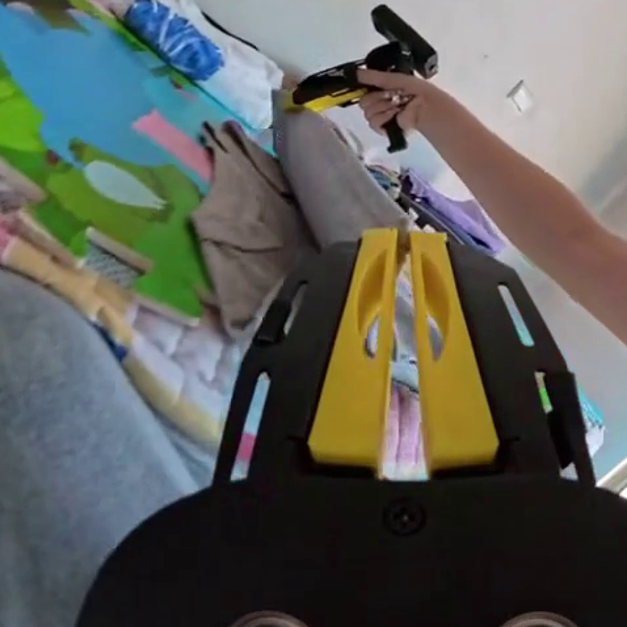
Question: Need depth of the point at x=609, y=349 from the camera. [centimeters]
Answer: About 142.1cm

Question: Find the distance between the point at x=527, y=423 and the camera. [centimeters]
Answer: About 6.2cm

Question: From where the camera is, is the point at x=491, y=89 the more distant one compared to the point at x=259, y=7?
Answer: Yes

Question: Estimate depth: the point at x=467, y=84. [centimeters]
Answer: About 104.3cm

